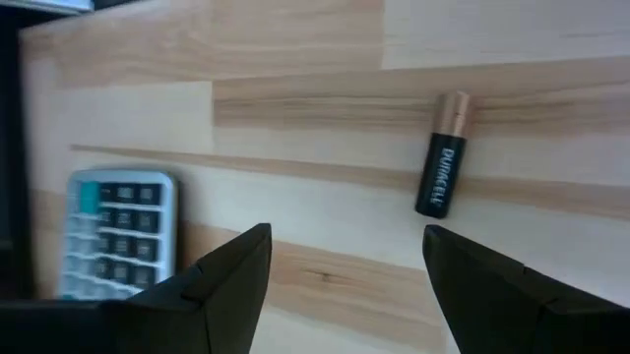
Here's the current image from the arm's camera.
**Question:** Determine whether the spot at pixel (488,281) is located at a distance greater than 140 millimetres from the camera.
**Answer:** no

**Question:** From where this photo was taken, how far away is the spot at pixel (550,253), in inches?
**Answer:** 4.5 inches

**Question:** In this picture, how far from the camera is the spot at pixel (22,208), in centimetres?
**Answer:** 29.9 centimetres

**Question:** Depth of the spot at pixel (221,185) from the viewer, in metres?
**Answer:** 0.186 metres

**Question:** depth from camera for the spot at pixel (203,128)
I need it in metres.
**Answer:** 0.189 metres

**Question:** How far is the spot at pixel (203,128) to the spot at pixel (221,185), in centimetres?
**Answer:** 3.6 centimetres

